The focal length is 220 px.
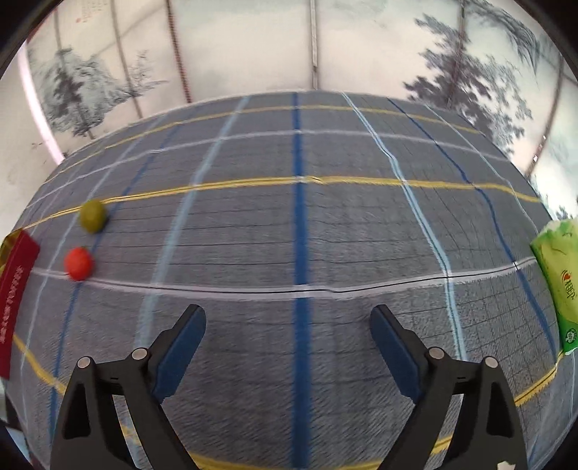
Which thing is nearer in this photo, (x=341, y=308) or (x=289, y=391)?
(x=289, y=391)

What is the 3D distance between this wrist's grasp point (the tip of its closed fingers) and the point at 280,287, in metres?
0.01

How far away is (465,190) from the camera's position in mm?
183

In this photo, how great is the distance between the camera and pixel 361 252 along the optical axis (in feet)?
0.48

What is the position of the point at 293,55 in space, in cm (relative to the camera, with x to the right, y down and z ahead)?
(1.9, -64.2, 54.5)

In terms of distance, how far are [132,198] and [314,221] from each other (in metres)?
0.20

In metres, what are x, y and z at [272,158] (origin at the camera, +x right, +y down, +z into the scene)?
(-0.015, -0.092, 0.221)

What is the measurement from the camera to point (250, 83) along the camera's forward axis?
0.64m

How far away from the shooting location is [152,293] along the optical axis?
0.14 m

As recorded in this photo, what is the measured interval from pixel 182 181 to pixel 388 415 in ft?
0.86

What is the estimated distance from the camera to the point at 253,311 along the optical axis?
0.412 ft

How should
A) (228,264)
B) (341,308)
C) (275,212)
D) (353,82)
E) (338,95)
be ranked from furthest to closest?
(353,82)
(338,95)
(275,212)
(228,264)
(341,308)

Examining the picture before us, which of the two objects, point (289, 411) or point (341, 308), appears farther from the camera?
point (341, 308)

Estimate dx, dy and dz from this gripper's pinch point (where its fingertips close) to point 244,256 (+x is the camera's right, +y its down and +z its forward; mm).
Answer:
(-30, -30, 20)

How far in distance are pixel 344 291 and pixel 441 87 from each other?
0.80 meters

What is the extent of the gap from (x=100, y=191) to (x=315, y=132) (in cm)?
31.6

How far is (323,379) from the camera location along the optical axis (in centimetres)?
10.0

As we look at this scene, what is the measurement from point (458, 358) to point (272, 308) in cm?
12.3

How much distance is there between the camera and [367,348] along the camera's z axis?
4.23 inches

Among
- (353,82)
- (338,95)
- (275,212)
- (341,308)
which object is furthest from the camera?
(353,82)

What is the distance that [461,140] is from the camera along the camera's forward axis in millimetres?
265

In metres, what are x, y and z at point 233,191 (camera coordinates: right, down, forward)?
(-0.048, -0.050, 0.192)

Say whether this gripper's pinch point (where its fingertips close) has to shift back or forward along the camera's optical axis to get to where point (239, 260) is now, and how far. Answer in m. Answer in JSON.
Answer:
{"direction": "forward", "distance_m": 0.019}

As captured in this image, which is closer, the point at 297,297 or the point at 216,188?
the point at 297,297

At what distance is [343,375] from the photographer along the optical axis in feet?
0.33

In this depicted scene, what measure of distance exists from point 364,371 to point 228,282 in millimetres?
98

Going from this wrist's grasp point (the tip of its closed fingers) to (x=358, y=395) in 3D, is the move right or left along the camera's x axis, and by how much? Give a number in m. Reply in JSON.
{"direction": "right", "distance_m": 0.036}
